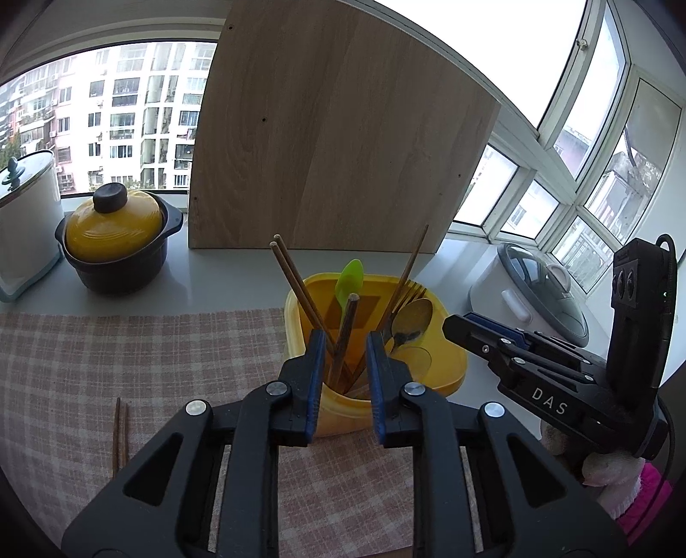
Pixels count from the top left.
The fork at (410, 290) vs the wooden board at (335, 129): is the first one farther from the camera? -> No.
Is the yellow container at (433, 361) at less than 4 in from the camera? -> No.
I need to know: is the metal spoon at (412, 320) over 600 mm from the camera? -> No.
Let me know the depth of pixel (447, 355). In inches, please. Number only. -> 8.4
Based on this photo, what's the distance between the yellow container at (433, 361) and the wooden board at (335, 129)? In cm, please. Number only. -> 32.9
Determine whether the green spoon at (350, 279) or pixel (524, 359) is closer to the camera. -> pixel (524, 359)
